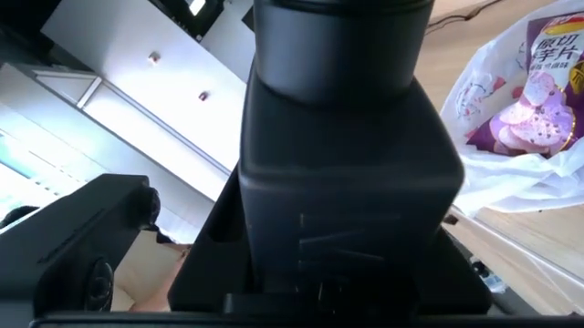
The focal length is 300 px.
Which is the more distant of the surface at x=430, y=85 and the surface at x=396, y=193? surface at x=430, y=85
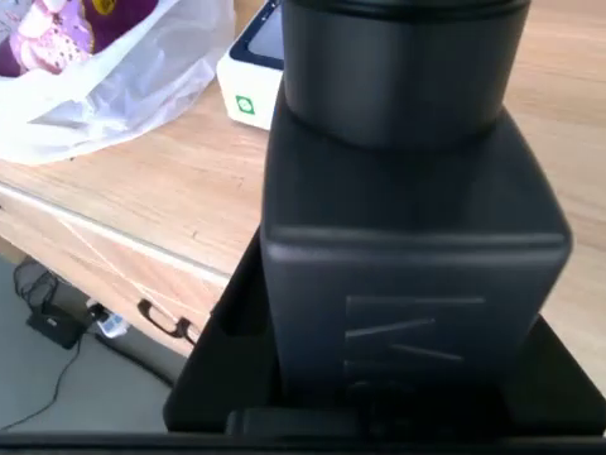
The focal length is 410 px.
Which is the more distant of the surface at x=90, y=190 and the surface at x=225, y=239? surface at x=90, y=190
